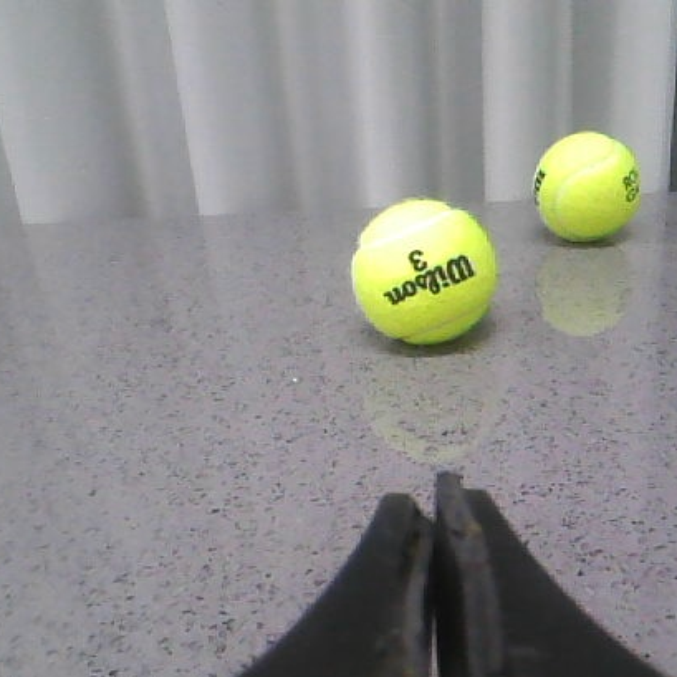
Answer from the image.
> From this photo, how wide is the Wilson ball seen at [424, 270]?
about 6.6 cm
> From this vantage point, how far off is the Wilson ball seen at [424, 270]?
about 35.2 cm
